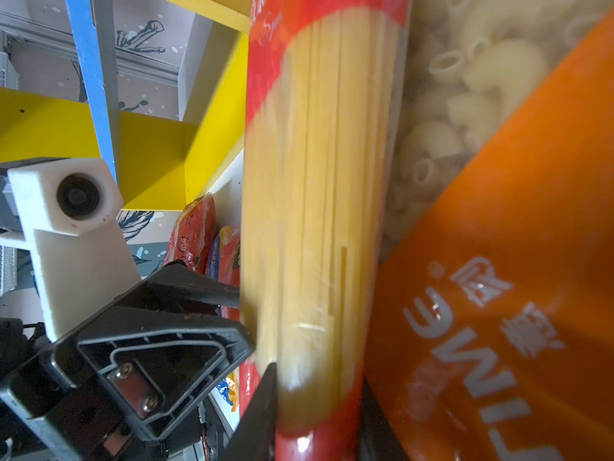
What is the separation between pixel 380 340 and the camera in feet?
0.323

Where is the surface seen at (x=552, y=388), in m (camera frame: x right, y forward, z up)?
(0.059, 0.061, -0.036)

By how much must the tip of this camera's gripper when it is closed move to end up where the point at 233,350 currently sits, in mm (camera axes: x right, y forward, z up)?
(-37, 25, -2)

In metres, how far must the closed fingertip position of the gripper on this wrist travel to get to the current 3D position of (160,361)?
0.089

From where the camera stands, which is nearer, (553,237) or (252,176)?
(553,237)

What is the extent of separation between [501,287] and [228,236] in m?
0.281

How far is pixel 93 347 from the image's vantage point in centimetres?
12.5

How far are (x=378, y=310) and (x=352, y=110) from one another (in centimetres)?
6.8

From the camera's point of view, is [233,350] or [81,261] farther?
[81,261]

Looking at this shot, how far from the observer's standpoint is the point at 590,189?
0.052 meters

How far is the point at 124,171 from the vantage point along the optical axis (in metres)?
0.531

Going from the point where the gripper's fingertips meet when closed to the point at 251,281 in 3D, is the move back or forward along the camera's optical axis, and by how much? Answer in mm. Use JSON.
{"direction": "forward", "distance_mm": 18}

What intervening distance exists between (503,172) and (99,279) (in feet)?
0.636

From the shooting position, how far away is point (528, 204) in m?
0.061

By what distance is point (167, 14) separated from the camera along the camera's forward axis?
0.591 meters

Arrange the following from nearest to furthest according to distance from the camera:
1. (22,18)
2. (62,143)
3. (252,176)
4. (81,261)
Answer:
(252,176) → (81,261) → (62,143) → (22,18)

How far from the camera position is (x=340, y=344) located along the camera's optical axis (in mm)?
68

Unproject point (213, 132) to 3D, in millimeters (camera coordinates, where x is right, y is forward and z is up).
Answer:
(-143, 400, 140)

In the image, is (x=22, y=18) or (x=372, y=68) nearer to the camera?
(x=372, y=68)

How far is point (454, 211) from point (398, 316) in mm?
39

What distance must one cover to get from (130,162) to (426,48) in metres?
0.613

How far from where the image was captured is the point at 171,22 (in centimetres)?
61.2

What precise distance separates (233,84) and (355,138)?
0.310 m

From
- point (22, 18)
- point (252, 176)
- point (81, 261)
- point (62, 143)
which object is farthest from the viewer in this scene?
point (22, 18)

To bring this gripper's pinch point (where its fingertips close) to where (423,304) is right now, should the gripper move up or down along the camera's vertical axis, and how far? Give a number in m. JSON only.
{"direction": "up", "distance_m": 0.027}

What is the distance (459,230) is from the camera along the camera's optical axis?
7.3cm

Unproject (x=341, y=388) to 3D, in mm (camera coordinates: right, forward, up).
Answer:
(9, 68, -39)
